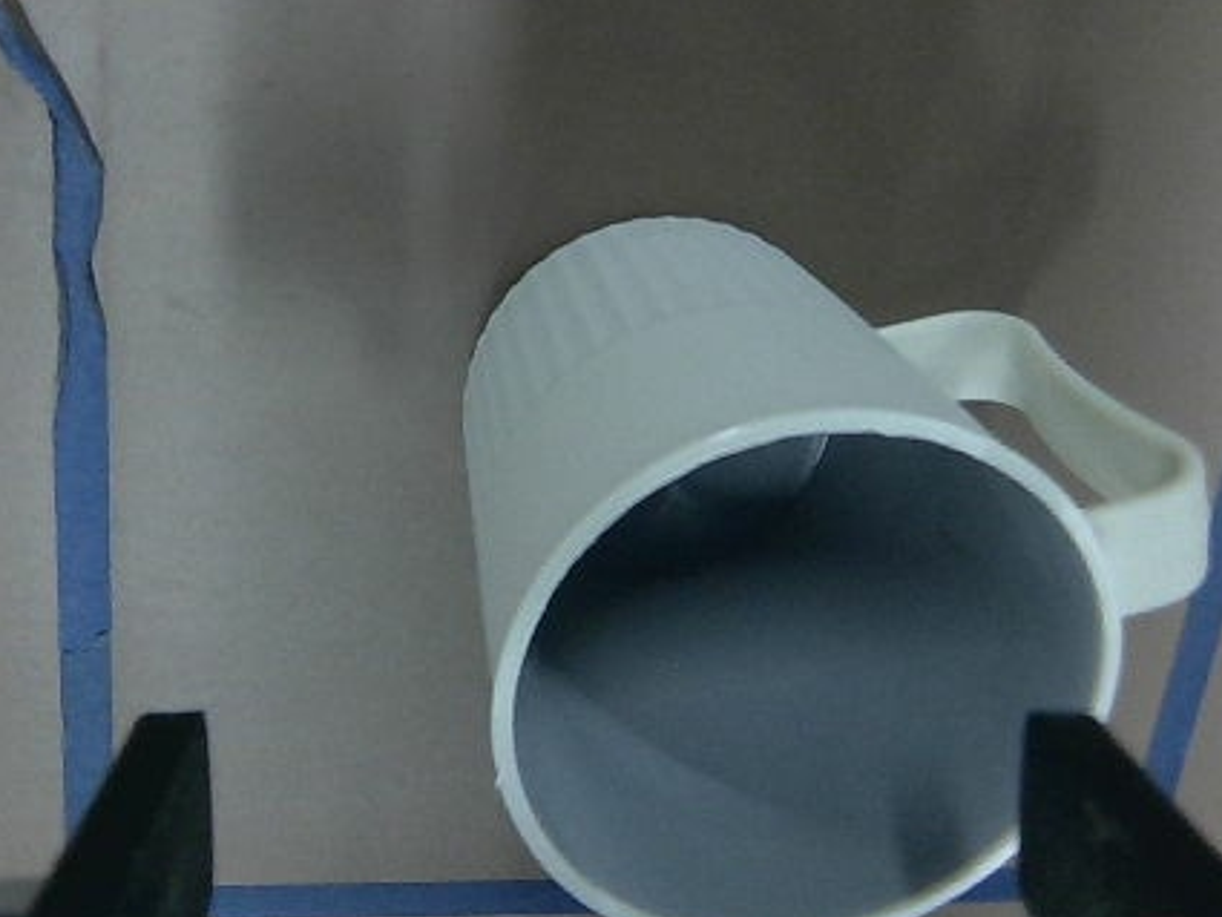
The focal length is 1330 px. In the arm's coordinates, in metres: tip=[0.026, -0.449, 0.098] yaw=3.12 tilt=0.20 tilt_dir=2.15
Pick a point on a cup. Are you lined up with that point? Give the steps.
Cup: at (786, 599)
Where the gripper would land: (507, 415)
Offset right in the image ≈ 0.048 m
Offset up in the image ≈ -0.026 m
Image right, in the arm's axes = (cos(yaw), sin(yaw)) = (cos(3.12), sin(3.12)) = (-1.000, 0.022)
Image up, in the arm's axes = (-sin(yaw), cos(yaw)) = (-0.022, -1.000)
Move = offset right * image right + offset up * image up = 0.048 * (-1.000, 0.022) + (-0.026) * (-0.022, -1.000) = (-0.047, 0.027) m
New position = tip + move = (0.026, -0.449) + (-0.047, 0.027) = (-0.021, -0.422) m
Distance to move = sqrt((-0.047)^2 + 0.027^2) = 0.054 m
Lined up (within 0.02 m)? 0.054 >= 0.02, so no
